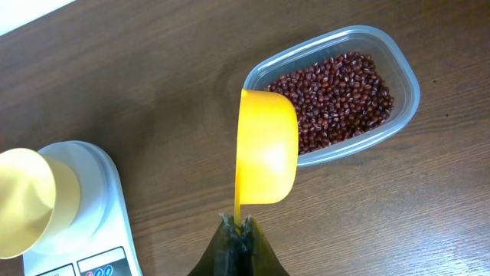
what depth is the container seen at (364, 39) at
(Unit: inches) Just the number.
9.9
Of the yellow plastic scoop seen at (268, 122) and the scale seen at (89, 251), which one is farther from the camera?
scale
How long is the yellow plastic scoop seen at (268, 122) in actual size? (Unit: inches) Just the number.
1.9
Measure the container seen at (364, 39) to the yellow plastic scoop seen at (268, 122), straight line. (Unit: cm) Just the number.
20.9
